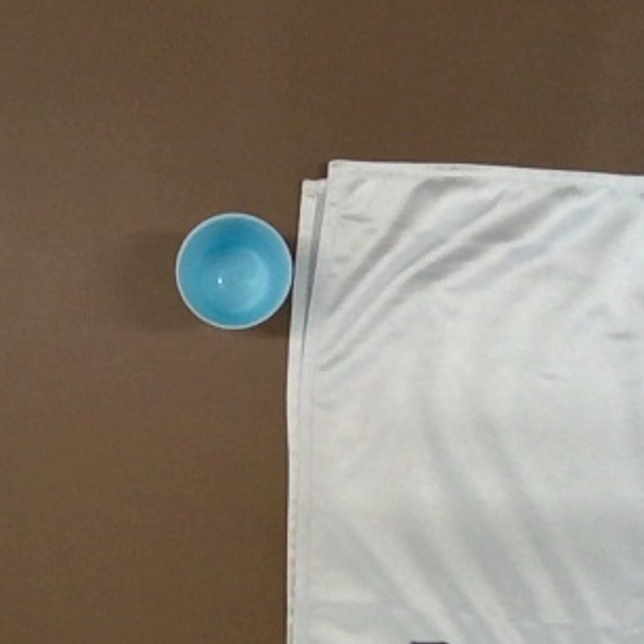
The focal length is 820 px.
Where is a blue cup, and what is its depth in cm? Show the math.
Pixel: (231, 269)
Opposite edges: (177, 271), (290, 271)
Size in pixels = 290 - 177 = 113 px
Real size: about 8.0 cm
Distance from the camera = focal length * real size / size in pixels = 820 * 8.0 / 113 = 58.1 cm
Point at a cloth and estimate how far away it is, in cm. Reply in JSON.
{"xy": [586, 405], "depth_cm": 61.4}
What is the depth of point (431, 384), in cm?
61.6
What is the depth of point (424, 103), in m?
0.611
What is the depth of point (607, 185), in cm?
60.7
